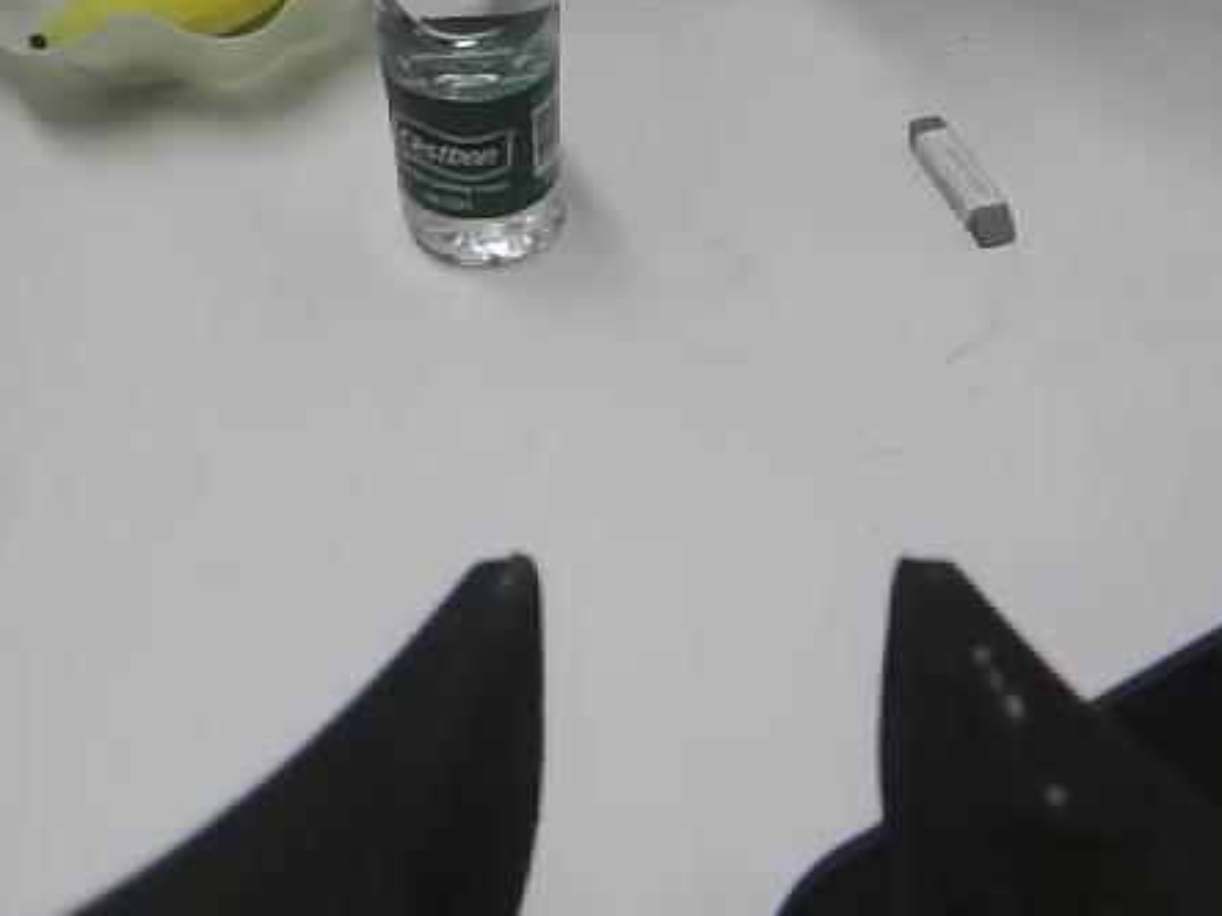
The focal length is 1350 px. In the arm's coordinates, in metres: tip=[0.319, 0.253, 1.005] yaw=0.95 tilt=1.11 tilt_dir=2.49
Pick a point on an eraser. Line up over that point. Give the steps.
Eraser: pixel (958, 177)
Where the gripper would land: below the image
Offset right in the image ≈ 0.116 m
Offset up in the image ≈ 0.326 m
Image right, in the arm's axes = (cos(yaw), sin(yaw)) = (cos(0.95), sin(0.95)) = (0.582, 0.813)
Image up, in the arm's axes = (-sin(yaw), cos(yaw)) = (-0.813, 0.582)
Move = offset right · image right + offset up · image up = 0.116 · (0.582, 0.813) + 0.326 · (-0.813, 0.582) = (-0.198, 0.284) m
Goal = tip + move = (0.319, 0.253) + (-0.198, 0.284) = (0.121, 0.537) m
Distance to move = √((-0.198)² + 0.284²) = 0.346 m
Lined up already (within 0.02 m)? 0.346 ≥ 0.02, so no
